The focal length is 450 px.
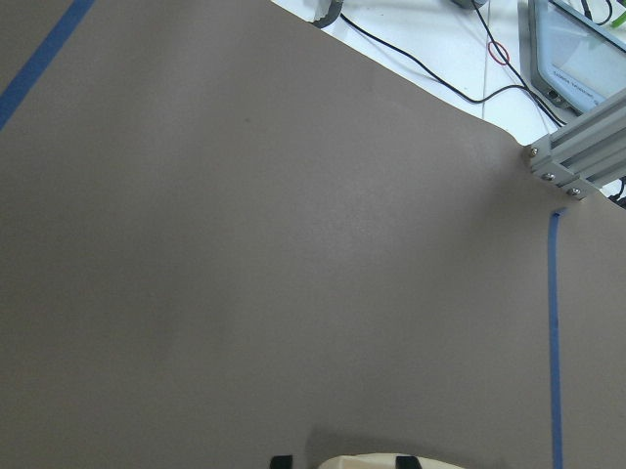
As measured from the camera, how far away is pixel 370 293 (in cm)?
29.6

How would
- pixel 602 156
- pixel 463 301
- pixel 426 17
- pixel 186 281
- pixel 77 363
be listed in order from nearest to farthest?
pixel 77 363
pixel 186 281
pixel 463 301
pixel 602 156
pixel 426 17

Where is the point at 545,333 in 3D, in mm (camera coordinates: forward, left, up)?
(352, -179, -75)

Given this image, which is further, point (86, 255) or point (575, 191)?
point (575, 191)

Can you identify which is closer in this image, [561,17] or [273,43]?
[273,43]

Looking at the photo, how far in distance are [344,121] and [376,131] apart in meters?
0.028

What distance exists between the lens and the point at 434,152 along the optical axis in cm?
37.2

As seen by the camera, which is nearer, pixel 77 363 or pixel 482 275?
pixel 77 363

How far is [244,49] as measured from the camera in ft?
1.066

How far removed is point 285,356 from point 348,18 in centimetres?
45.0

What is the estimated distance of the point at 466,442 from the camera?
28.6cm

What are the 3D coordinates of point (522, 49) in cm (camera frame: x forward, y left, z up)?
(70.9, -32.7, 29.4)

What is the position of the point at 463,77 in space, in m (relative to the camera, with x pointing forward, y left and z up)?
(0.612, -0.201, 0.215)

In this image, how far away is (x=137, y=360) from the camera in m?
0.223

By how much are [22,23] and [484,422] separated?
0.374 m

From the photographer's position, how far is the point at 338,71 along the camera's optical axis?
1.176 ft

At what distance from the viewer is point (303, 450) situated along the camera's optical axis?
0.242 m

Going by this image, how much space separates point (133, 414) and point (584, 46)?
86.8cm

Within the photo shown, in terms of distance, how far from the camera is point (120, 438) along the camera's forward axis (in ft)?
0.684

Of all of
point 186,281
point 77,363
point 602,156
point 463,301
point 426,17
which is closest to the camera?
point 77,363

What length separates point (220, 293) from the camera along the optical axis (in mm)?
254

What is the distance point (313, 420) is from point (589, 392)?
23.6 centimetres

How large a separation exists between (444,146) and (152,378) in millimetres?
286
